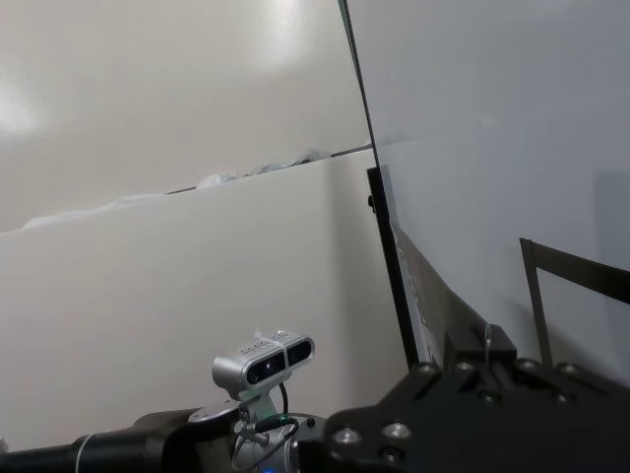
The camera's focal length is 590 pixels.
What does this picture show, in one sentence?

It shows a silver camera with dark lenses on a black mount near the bottom, in front of large pale panels, with part of a black gripper at the lower right.

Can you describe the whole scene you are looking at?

Large, plain off-white and grey panels fill most of the view, with a dark edge running between them and some crumpled clear plastic along a seam. At the bottom there is a silver camera with a cable, attached to dark robotic equipment. A black gripper with visible screws takes up the lower right corner.

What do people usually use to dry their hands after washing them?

A towel

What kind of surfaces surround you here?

Plain, pale panels

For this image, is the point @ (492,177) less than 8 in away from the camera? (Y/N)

N.

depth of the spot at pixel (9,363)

45 in.

